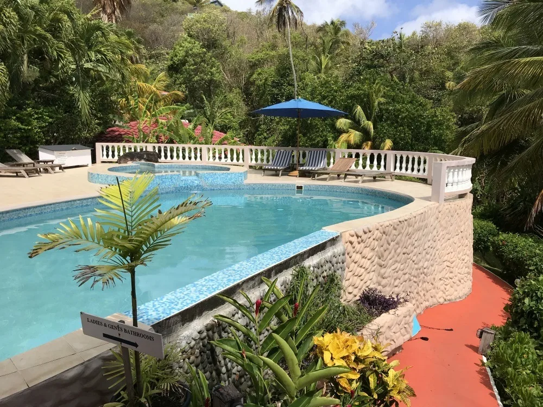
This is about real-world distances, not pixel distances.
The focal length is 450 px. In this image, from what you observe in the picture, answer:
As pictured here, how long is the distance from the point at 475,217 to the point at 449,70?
14.6 meters

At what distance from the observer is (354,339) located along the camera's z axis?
13.7 feet

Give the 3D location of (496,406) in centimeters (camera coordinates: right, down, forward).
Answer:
(331, 298, 664)

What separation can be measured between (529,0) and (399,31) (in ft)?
55.5

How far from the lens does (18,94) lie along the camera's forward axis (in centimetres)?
1922

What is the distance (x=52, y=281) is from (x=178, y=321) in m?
3.49

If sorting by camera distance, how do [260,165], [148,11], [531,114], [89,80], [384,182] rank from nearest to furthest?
[531,114] → [384,182] → [260,165] → [89,80] → [148,11]

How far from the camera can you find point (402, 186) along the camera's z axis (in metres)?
13.5

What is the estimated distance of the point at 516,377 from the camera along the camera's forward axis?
6590mm

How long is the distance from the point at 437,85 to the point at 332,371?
2794 centimetres

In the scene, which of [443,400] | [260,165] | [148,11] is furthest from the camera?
[148,11]

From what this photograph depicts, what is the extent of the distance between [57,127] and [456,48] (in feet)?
82.9

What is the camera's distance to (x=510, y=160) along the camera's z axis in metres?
16.3

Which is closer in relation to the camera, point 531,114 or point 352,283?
point 352,283

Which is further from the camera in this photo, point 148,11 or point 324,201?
point 148,11

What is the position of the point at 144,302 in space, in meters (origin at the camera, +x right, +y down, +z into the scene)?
(-1.71, 1.33, 6.08)

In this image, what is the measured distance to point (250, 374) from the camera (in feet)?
11.3

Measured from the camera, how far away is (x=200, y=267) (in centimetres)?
741

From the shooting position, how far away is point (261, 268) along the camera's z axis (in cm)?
542

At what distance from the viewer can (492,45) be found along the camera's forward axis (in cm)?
1780

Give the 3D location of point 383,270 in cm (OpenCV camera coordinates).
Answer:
(212, 127, 857)

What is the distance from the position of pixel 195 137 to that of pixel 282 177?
26.1ft

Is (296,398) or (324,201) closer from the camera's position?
(296,398)
